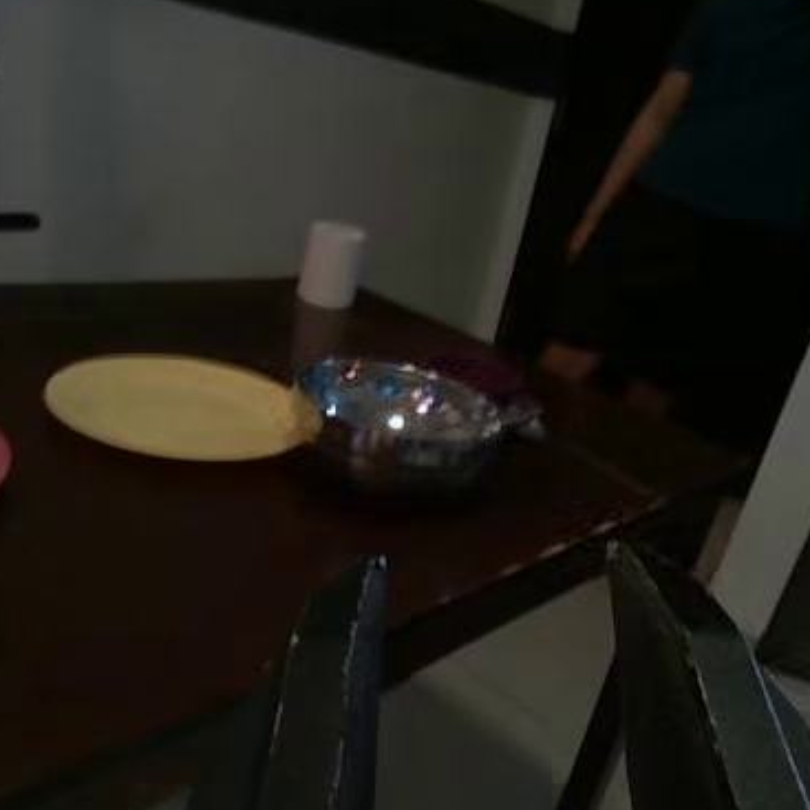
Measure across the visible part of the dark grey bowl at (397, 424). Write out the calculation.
Physical span ≈ 13.5 cm
Endpoints: (321, 424), (502, 424)
Span in pixels = 502 - 321 = 181 px
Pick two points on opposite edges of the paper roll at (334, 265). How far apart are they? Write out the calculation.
Physical span ≈ 6.6 cm
Endpoints: (305, 260), (357, 270)
Span in pixels = √((357 - 305)² + (270 - 260)²) = 53 px
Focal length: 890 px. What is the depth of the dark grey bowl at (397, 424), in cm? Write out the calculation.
Distance from the camera = focal length × physical span / span in pixels = 890 × 13.5 / 181 = 66.4 cm
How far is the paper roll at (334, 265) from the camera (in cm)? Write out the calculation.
Distance from the camera = focal length × physical span / span in pixels = 890 × 6.6 / 53 = 110.8 cm
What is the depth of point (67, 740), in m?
0.375
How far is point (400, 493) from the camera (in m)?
0.624
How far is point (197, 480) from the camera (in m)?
0.614
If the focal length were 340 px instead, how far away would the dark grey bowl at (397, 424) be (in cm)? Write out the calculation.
Distance from the camera = focal length × physical span / span in pixels = 340 × 13.5 / 181 = 25.4 cm
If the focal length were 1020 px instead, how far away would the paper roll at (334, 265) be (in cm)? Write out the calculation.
Distance from the camera = focal length × physical span / span in pixels = 1020 × 6.6 / 53 = 127.0 cm
